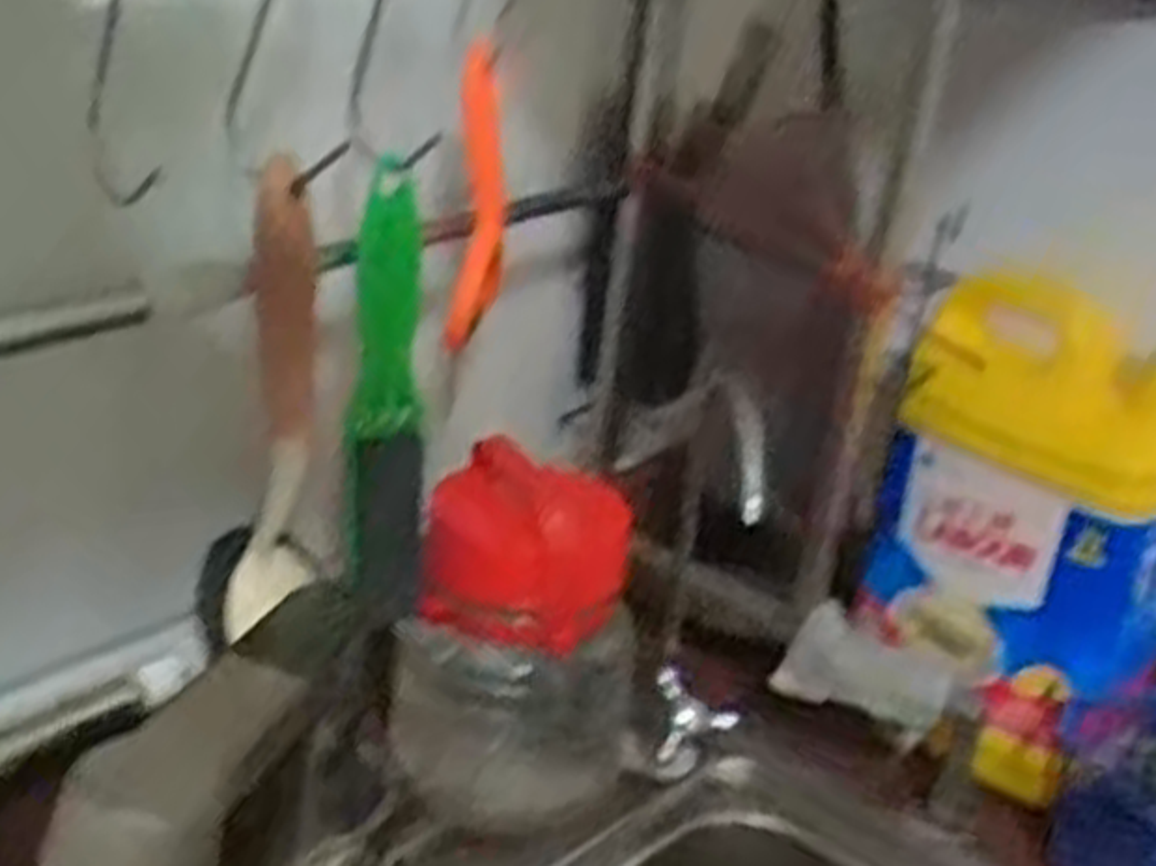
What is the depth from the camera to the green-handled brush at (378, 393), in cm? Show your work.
Opposite edges: (384, 162), (384, 624)
Real size across the view ≈ 20.7 cm
Size in the image = 624 − 162 = 462 px
Focal length ≈ 1450 px
Depth = focal length × real size / size in the image = 1450 × 20.7 / 462 = 65.0 cm
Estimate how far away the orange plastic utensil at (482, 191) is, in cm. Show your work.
Opposite edges: (484, 38), (463, 348)
Real size across the view ≈ 14.4 cm
Size in the image = √((484 − 463)² + (348 − 38)²) = 311 px
Depth = focal length × real size / size in the image = 1450 × 14.4 / 311 = 67.1 cm
